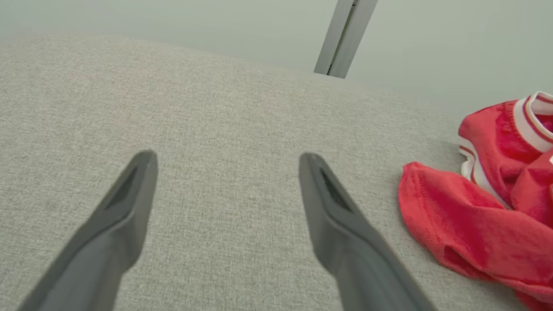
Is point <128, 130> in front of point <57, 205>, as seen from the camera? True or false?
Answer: false
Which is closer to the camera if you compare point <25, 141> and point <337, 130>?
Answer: point <25, 141>
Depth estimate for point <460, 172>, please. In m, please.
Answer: 0.359
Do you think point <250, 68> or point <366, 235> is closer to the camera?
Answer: point <366, 235>
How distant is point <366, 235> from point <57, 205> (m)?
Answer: 0.204
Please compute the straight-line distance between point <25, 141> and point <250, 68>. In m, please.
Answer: 0.288
